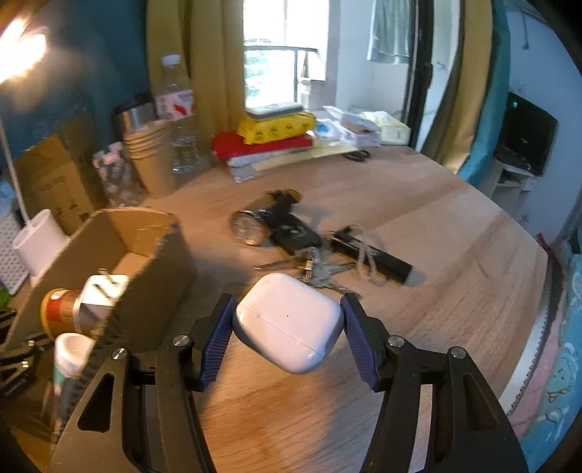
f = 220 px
How far is point column 189, row 286 from where the picture was taken?

197 mm.

what's the real distance point column 258, row 295 to point column 379, row 192

273 mm.

At what distance from the camera does point column 437, row 265 appear?

210 mm.

